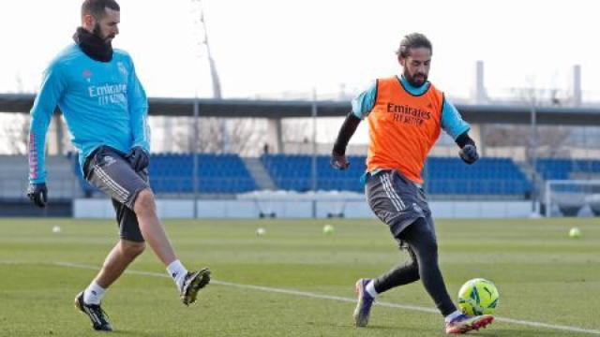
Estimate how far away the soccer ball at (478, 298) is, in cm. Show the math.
Edge pixels: (457, 296), (499, 296)
True span: about 29.9 cm
Apparent span = 499 - 457 = 42 px
Focal length: about 1330 px
Distance from the camera = focal length * true span / apparent span = 1330 * 29.9 / 42 = 946.8 cm
